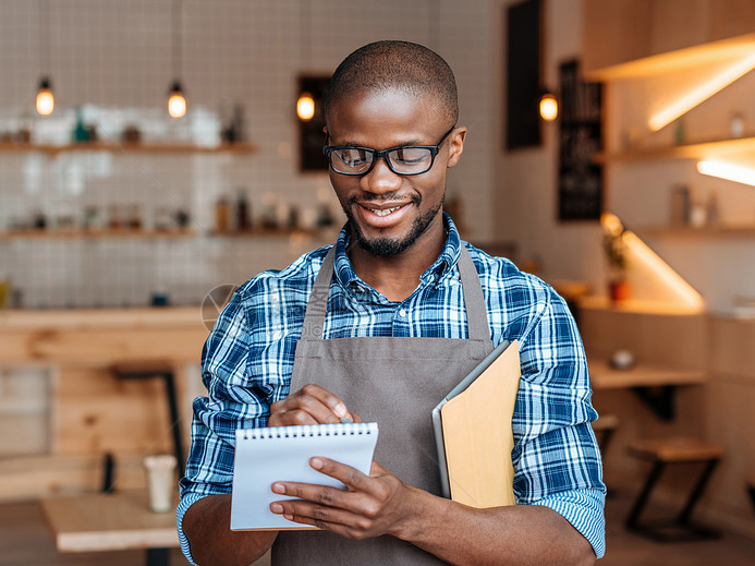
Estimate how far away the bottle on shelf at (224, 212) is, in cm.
684.0
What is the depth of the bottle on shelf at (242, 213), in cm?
684.4
